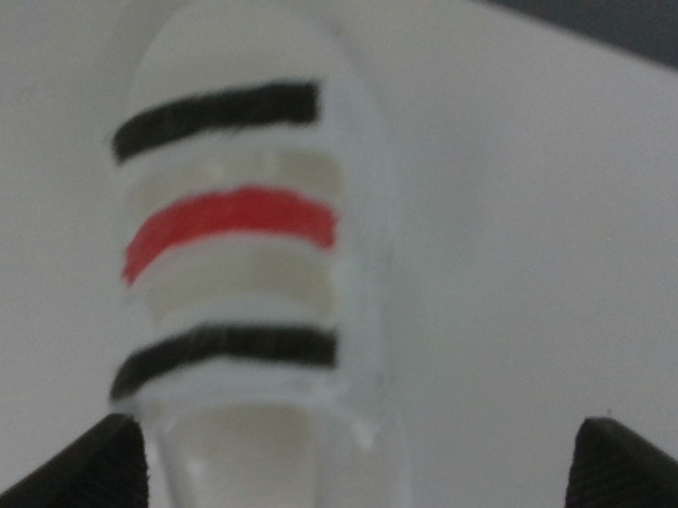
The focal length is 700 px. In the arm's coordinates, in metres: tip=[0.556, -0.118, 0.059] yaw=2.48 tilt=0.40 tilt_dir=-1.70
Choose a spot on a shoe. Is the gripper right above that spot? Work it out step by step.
Shoe: pixel (262, 296)
Where the gripper would land: (388, 411)
Error right in the picture ≈ -0.018 m
Error up in the picture ≈ 0.029 m
Picture right, in the arm's axes = (cos(yaw), sin(yaw)) = (cos(2.48), sin(2.48)) = (-0.789, 0.614)
Picture up, in the arm's axes = (-sin(yaw), cos(yaw)) = (-0.614, -0.789)
Move = error right × picture right + error up × picture up = -0.018 × (-0.789, 0.614) + 0.029 × (-0.614, -0.789) = (-0.004, -0.034) m
Target = tip + move = (0.556, -0.118) + (-0.004, -0.034) = (0.552, -0.152) m
Length of the move = √((-0.004)² + (-0.034)²) = 0.034 m
Lined up (within 0.02 m)? 0.034 ≥ 0.02, so no
